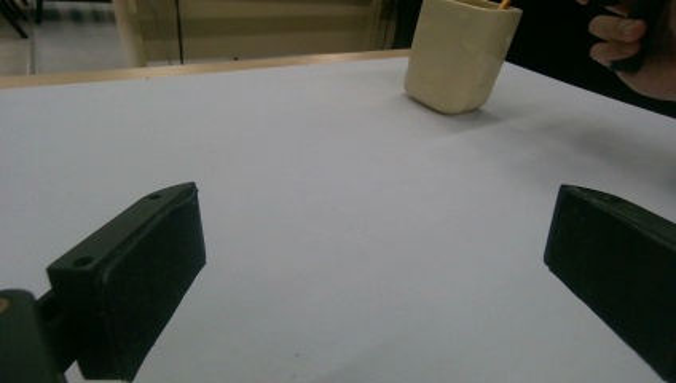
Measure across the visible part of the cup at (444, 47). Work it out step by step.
Real span ≈ 9.8 cm
Edge pixels: (413, 39), (501, 64)
Span in pixels = √((501 - 413)² + (64 - 39)²) = 91 px
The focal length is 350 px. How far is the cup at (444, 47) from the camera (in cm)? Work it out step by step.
Distance from the camera = focal length × real span / span in pixels = 350 × 9.8 / 91 = 37.7 cm
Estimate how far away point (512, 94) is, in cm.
47.3
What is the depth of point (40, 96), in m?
0.30
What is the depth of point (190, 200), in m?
0.09
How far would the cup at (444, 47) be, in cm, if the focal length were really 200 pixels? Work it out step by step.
Distance from the camera = focal length × real span / span in pixels = 200 × 9.8 / 91 = 21.5 cm
